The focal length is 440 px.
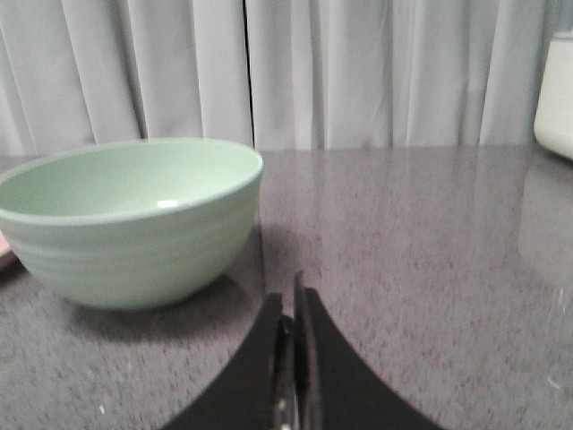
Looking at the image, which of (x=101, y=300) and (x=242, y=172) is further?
(x=242, y=172)

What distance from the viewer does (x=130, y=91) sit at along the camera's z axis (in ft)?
2.50

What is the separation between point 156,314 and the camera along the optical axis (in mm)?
326

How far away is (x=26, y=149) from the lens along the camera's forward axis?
0.81 meters

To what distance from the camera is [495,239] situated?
16.43 inches

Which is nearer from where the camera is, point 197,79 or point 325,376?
point 325,376

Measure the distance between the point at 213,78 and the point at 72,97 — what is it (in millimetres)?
250

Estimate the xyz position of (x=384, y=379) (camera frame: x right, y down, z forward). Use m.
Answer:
(0.059, 0.102, 0.260)

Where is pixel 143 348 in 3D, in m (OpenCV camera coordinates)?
(-0.093, 0.095, 0.293)

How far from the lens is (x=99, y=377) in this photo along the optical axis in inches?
10.63

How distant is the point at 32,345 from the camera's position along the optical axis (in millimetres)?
300

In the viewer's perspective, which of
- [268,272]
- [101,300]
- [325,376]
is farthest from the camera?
[268,272]

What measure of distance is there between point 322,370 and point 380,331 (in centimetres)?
23.8

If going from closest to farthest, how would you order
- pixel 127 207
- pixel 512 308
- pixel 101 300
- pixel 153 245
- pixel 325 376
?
pixel 325 376
pixel 153 245
pixel 101 300
pixel 512 308
pixel 127 207

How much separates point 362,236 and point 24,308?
295 mm

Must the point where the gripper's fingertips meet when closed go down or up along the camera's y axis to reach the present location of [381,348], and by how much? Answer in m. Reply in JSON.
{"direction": "down", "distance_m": 0.060}

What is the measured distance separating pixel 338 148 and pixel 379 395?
2.295 feet

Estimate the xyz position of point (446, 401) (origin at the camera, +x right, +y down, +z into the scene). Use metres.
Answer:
(0.089, 0.108, 0.244)

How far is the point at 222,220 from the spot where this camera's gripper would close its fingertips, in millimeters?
180

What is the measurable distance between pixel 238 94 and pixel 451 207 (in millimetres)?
408

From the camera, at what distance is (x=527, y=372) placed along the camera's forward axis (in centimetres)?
26.1

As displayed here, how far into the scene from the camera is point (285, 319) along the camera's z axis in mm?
100

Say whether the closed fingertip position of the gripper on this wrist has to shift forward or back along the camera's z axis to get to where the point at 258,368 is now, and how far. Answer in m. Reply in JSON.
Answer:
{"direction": "back", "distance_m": 0.039}

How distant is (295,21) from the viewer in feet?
2.25

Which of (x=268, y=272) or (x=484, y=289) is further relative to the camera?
(x=268, y=272)

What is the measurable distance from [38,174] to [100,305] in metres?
0.14

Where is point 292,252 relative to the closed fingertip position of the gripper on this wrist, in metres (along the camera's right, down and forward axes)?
(0.005, 0.012, 0.293)
